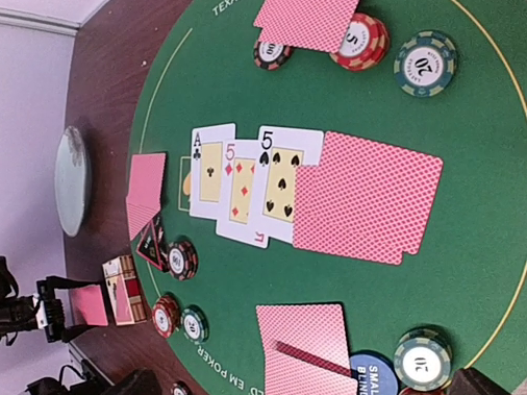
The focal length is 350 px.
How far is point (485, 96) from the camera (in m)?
0.185
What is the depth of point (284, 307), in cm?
28.0
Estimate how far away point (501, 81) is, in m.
0.178
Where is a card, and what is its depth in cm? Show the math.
Location: (206, 138)
Edges: (210, 218), (213, 126)
Size in the image = sqrt((213 - 210)^2 + (218 - 126)^2) = 92 px
True size ≈ 8.7 cm
Distance = focal length * true size / size in the image = 350 * 8.7 / 92 = 33.1 cm
